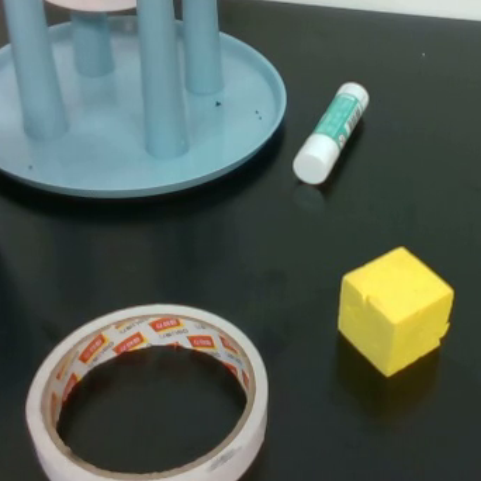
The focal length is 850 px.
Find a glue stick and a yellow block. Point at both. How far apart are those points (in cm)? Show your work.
Glue stick: pixel (312, 165), depth ≈ 52.1 cm
Yellow block: pixel (394, 301), depth ≈ 39.2 cm
Difference in the image plane ≈ 8.3 cm
Depth difference = 52.1 - 39.2 = 12.9 cm
Straight-line distance = √(difference in the image plane² + depth difference²) = √(8.3² + 12.9²) = 15.3 cm
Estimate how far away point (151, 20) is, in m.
0.47
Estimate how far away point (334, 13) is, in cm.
70.3
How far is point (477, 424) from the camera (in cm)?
39.5
